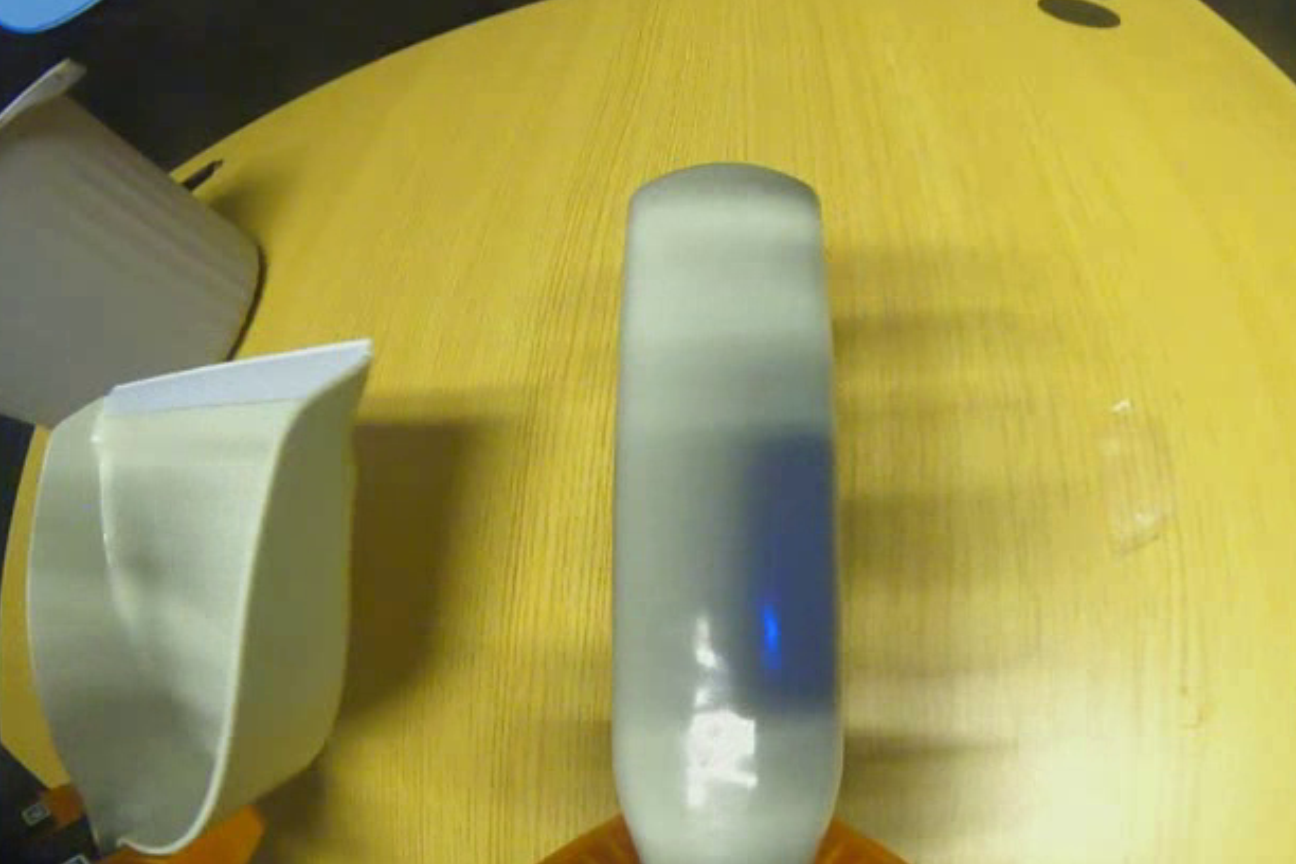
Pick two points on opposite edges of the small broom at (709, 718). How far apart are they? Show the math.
Actual size ~ 3.3 cm
Edge pixels: (613, 718), (839, 718)
Size in the image = 839 - 613 = 226 px
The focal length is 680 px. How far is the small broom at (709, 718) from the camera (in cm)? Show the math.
Distance = focal length * actual size / size in the image = 680 * 3.3 / 226 = 9.9 cm
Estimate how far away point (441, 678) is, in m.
0.239
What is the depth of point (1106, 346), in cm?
21.4
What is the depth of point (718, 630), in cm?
9.3
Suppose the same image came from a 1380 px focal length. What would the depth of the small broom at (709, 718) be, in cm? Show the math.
Distance = focal length * actual size / size in the image = 1380 * 3.3 / 226 = 20.2 cm
